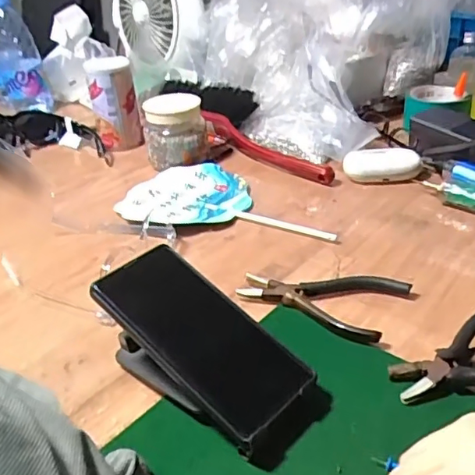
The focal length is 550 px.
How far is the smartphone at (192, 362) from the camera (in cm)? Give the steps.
Opposite edges: (100, 277), (272, 425)
Real size across the view ~ 16.3 cm
Size in pixels = sqrt((272 - 100)**2 + (425 - 277)**2) = 227 px
Depth = focal length * real size / size in pixels = 550 * 16.3 / 227 = 39.5 cm
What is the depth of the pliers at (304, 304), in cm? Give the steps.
Opposite edges: (236, 293), (409, 296)
Real size across the view ~ 15.4 cm
Size in pixels = sqrt((409 - 236)**2 + (296 - 293)**2) = 173 px
Depth = focal length * real size / size in pixels = 550 * 15.4 / 173 = 49.0 cm
